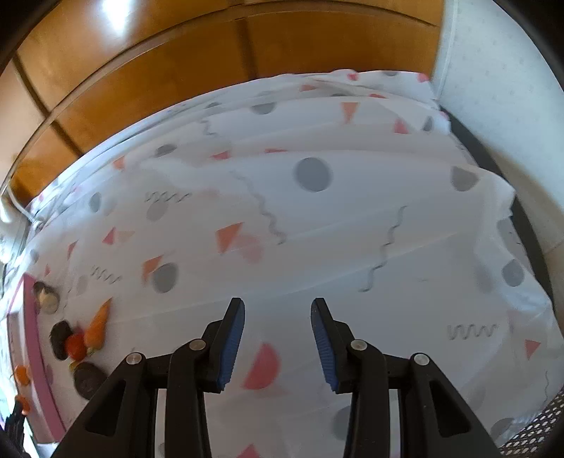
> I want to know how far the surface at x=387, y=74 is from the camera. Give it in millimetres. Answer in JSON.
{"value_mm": 208}
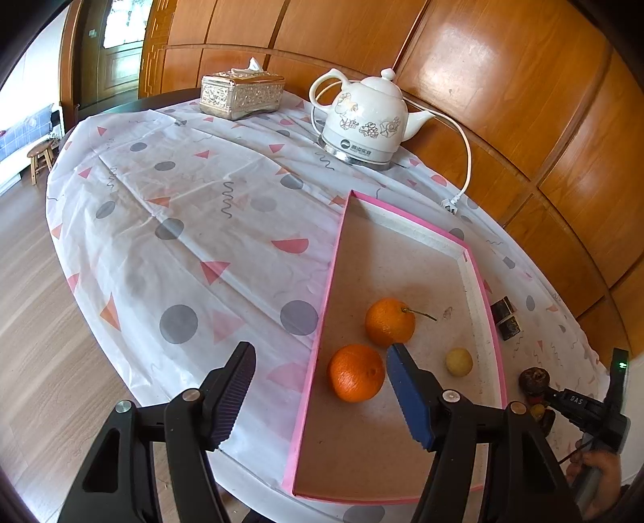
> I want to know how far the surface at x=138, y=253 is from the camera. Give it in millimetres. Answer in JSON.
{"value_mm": 182}
